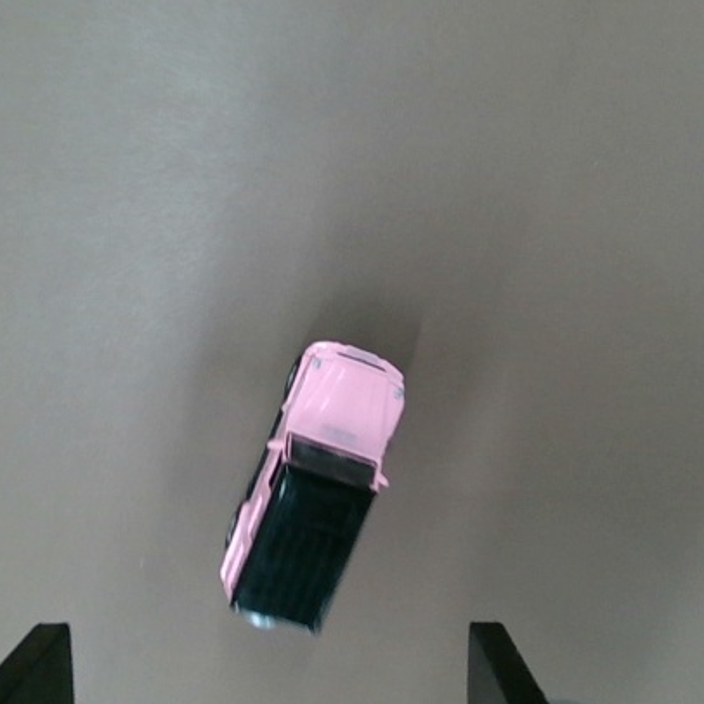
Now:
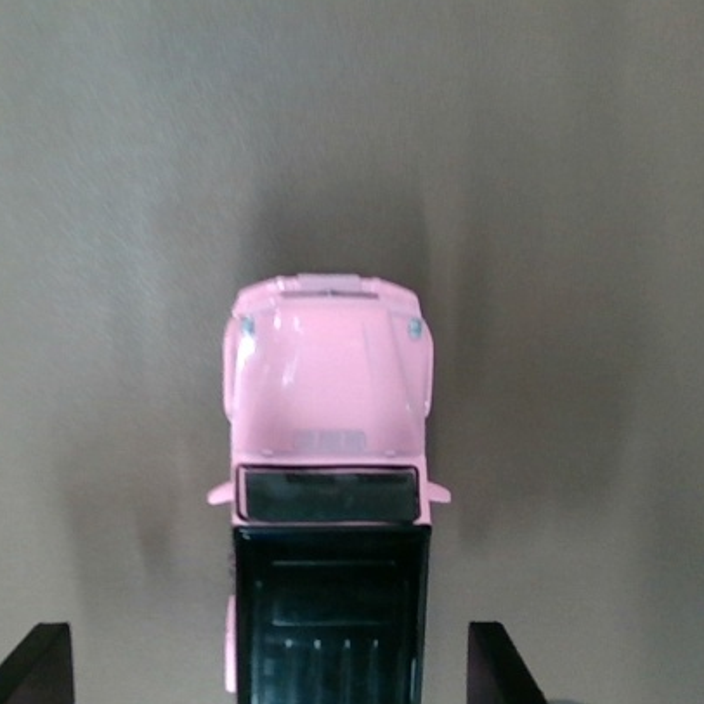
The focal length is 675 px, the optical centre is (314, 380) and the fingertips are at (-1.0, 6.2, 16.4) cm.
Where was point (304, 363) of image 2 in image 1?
[338, 392]
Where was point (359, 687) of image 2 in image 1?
[315, 562]
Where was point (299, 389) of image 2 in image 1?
[332, 404]
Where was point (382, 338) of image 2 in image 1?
[380, 394]
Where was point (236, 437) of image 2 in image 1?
[291, 419]
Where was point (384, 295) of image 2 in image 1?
[388, 370]
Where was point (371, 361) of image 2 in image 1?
[371, 403]
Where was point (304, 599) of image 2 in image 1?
[303, 508]
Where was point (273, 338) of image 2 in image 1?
[327, 374]
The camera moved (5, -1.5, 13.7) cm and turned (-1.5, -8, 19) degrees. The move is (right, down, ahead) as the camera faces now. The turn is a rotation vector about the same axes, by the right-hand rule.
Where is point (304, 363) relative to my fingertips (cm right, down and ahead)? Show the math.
Same point in image 1: (338, 392)
Lens distortion: small
Corrected for the turn = (338, 392) rotated by (1.5, 8, -19) degrees = (431, 350)
Disparity in x = 431 - 304 = 127 px
Pixels from centre = 431 - 314 = 117 px
Depth = (focal length × move right - pixels from centre × move ahead) / disparity = (675 × 5 - 117 × 13.7) / 127 = (3375 - 1602.9) / 127 = 1772.1 / 127 = 14.0 cm
Right of the camera = (x - centre x) × depth / focal length = (304 - 314) × 14.0 / 675 = -0.2 cm
Down from the camera = (y - centre y) × depth / focal length = (363 - 380) × 14.0 / 675 = -0.4 cm
From the fingertips = (right, down, depth) - fingertips = (-0.2, -0.4, 14.0) - (-1.0, 6.2, 16.4) = (0.8, -6.6, -2.4) cm
If I closed now, would that point be between the fingertips? no
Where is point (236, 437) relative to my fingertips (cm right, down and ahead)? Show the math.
Same point in image 1: (291, 419)
Lens distortion: small
Corrected for the turn = (291, 419) rotated by (1.5, 8, -19) degrees = (395, 392)
Disparity in x = 395 - 236 = 159 px
Pixels from centre = 395 - 314 = 81 px
Depth = (focal length × move right - pixels from centre × move ahead) / disparity = (675 × 5 - 81 × 13.7) / 159 = (3375 - 1109.7) / 159 = 2265.3 / 159 = 14.2 cm
Right of the camera = (x - centre x) × depth / focal length = (236 - 314) × 14.2 / 675 = -1.6 cm
Down from the camera = (y - centre y) × depth / focal length = (437 - 380) × 14.2 / 675 = 1.2 cm
From the fingertips = (right, down, depth) - fingertips = (-1.6, 1.2, 14.2) - (-1.0, 6.2, 16.4) = (-0.6, -5.0, -2.2) cm
If I closed now, would that point be between the fingertips? no
